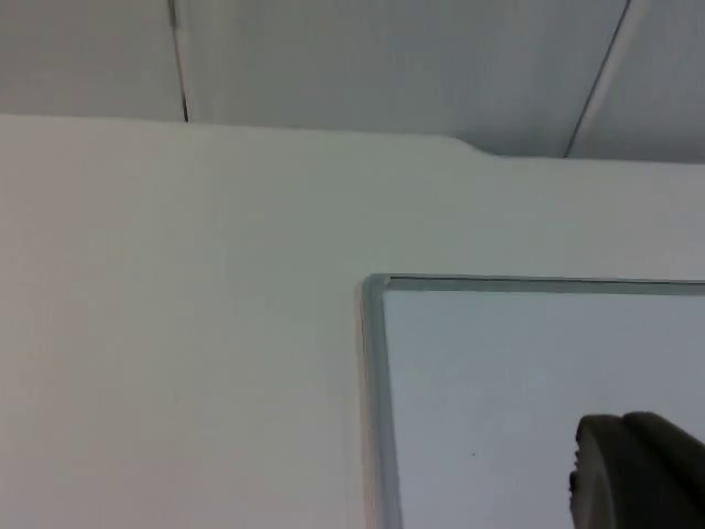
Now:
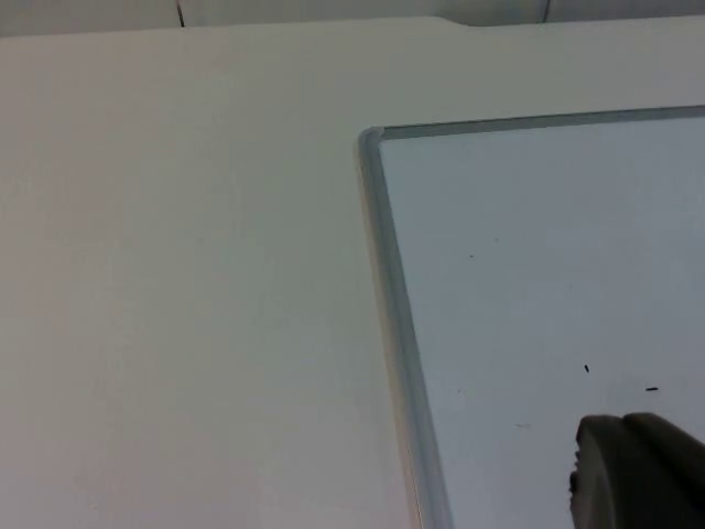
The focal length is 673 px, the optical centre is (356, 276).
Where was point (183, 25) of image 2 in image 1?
[186, 120]
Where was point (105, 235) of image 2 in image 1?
[63, 381]
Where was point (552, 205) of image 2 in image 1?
[562, 395]
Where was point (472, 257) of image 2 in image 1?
[470, 455]
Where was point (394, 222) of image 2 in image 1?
[389, 397]
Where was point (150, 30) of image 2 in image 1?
[150, 120]
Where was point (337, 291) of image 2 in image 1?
[316, 485]
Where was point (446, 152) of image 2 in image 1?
[453, 312]
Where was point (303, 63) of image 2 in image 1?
[310, 180]
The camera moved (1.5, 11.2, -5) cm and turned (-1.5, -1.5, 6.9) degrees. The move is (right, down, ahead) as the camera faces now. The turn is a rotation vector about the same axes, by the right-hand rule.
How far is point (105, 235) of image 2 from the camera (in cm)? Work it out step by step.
Same point in image 1: (63, 381)
Lens distortion: small
Corrected for the turn = (63, 381) rotated by (1.5, 1.5, -6.9) degrees = (98, 395)
Shift in y = 395 - 235 = 160 px
Pixels from centre = 395 - 276 = 119 px
Depth = (focal length · move down - pixels from centre · move ahead) / shift = (673 · 11.2 - 119 · (-5)) / 160 = (7537.6 - (-595)) / 160 = 8132.6 / 160 = 50.8 cm
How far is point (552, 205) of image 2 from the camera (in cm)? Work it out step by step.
Same point in image 1: (562, 395)
Lens distortion: small
Corrected for the turn = (562, 395) rotated by (1.5, 1.5, -6.9) degrees = (592, 351)
Shift in y = 351 - 205 = 146 px
Pixels from centre = 351 - 276 = 75 px
Depth = (focal length · move down - pixels from centre · move ahead) / shift = (673 · 11.2 - 75 · (-5)) / 146 = (7537.6 - (-375)) / 146 = 7912.6 / 146 = 54.2 cm
